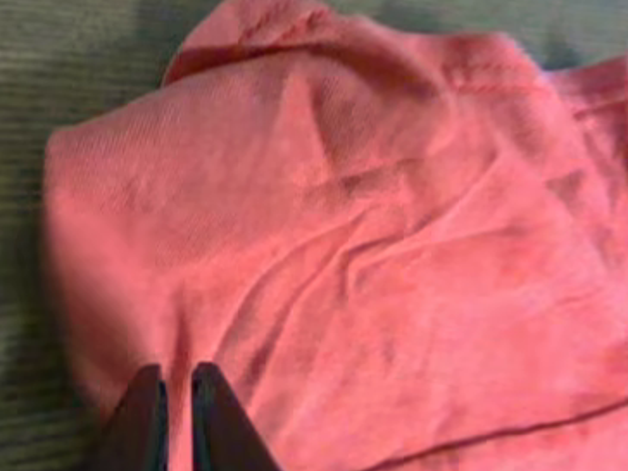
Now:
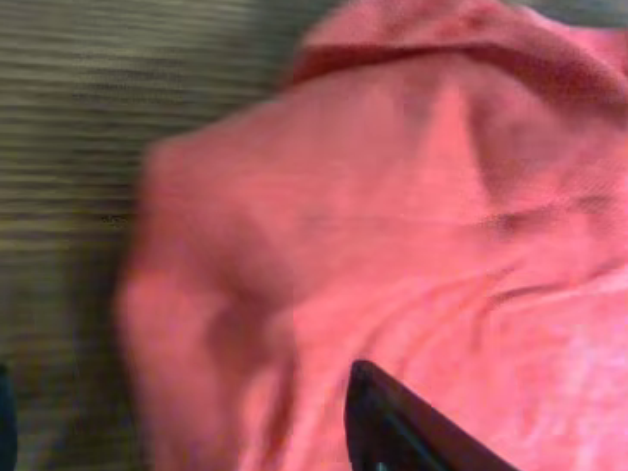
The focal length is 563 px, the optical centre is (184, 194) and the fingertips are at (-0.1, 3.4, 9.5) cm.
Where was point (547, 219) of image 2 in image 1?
[378, 180]
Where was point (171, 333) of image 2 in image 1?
[81, 295]
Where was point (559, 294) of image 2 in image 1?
[400, 245]
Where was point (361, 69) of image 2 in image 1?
[226, 66]
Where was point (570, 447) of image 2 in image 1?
[426, 381]
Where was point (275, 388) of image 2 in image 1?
[173, 344]
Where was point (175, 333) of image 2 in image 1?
[85, 295]
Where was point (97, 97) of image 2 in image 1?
[4, 94]
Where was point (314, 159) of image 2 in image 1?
[188, 137]
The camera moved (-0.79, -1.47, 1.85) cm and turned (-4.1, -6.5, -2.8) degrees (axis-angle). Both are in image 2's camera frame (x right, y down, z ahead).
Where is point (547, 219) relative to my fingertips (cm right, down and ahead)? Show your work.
Same point in image 1: (378, 180)
Lens distortion: small
With the camera's turn undone = (378, 180) rotated by (4.1, 6.5, 2.8) degrees = (455, 150)
Parallax in x = 455 - 547 = -92 px
Pixels from centre = 455 - 184 = 271 px
Depth = (focal length · move right - pixels from centre · move ahead) / parallax = (563 · (-0.79) - 271 · 1.85) / (-92) = (-444.77 - 501.35) / (-92) = -946.12 / (-92) = 10.3 cm
Right of the camera = (x - centre x) · depth / focal length = (547 - 184) · 10.3 / 563 = 6.6 cm
Down from the camera = (y - centre y) · depth / focal length = (219 - 194) · 10.3 / 563 = 0.5 cm
Offset = (right, down, depth) - fingertips = (6.6, 0.5, 10.3) - (-0.1, 3.4, 9.5) = (6.7, -2.9, 0.8) cm
Would closing now pinch that exact spot? no
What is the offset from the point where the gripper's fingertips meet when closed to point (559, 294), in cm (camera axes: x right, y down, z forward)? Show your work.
Same point in image 1: (400, 245)
Lens distortion: small
With the camera's turn undone = (400, 245) rotated by (4.1, 6.5, 2.8) degrees = (474, 219)
Parallax in x = 474 - 559 = -85 px
Pixels from centre = 474 - 184 = 290 px
Depth = (focal length · move right - pixels from centre · move ahead) / parallax = (563 · (-0.79) - 290 · 1.85) / (-85) = (-444.77 - 536.5) / (-85) = -981.27 / (-85) = 11.5 cm
Right of the camera ≈ 7.8 cm
Down from the camera ≈ 2.1 cm
Offset = (right, down, depth) - fingertips = (7.8, 2.1, 11.5) - (-0.1, 3.4, 9.5) = (7.9, -1.3, 2.0) cm
Would closing now pinch that exact spot? no
